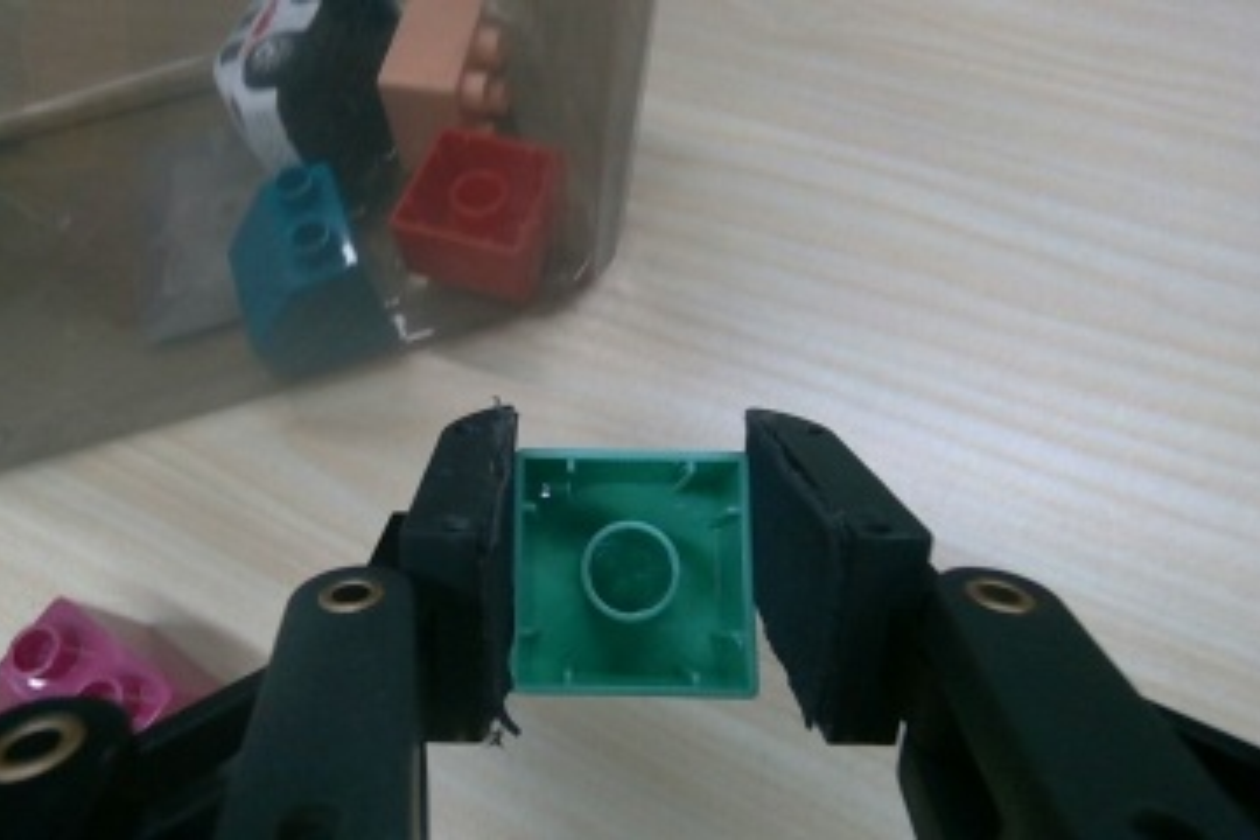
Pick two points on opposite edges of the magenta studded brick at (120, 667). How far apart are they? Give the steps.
True size ≈ 3.7 cm
Edges: (7, 653), (215, 679)
Size in the image = √((215 − 7)² + (679 − 653)²) = 210 px
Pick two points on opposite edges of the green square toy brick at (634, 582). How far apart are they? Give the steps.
True size ≈ 3.0 cm
Edges: (633, 695), (637, 453)
Size in the image = √((637 − 633)² + (695 − 453)²) = 242 px
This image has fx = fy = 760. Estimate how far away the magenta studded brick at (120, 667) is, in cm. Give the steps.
Distance from the camera = focal length × true size / size in the image = 760 × 3.7 / 210 = 13.4 cm
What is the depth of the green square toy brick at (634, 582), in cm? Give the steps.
Distance from the camera = focal length × true size / size in the image = 760 × 3.0 / 242 = 9.4 cm
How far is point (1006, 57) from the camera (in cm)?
22.2
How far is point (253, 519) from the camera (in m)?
0.174
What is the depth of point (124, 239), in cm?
21.0
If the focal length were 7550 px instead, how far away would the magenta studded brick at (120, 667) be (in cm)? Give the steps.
Distance from the camera = focal length × true size / size in the image = 7550 × 3.7 / 210 = 133.0 cm
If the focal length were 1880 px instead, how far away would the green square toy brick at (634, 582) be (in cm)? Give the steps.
Distance from the camera = focal length × true size / size in the image = 1880 × 3.0 / 242 = 23.3 cm
